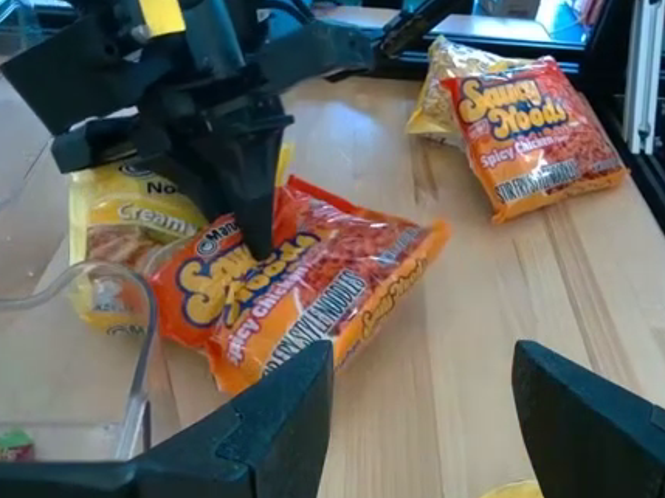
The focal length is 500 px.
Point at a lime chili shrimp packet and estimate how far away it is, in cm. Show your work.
Position in the image: (541, 151)
Opposite edges: (514, 69), (560, 199)
Size in pixels = √((560 − 514)² + (199 − 69)²) = 138 px
Actual size ≈ 10.7 cm
Distance from the camera = focal length × actual size / size in pixels = 500 × 10.7 / 138 = 38.8 cm
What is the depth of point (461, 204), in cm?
37.9
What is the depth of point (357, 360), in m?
0.284
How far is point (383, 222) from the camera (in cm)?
29.1
